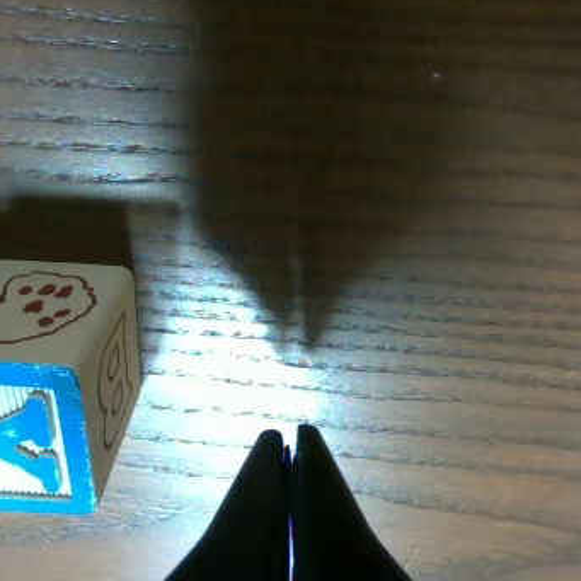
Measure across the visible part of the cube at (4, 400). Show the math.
Physical span ≈ 4.1 cm
Edges: (4, 261), (4, 510)
Apparent span = 510 − 261 = 249 px
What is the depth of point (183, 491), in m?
0.126
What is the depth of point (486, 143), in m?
0.090
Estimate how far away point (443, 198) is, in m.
0.094
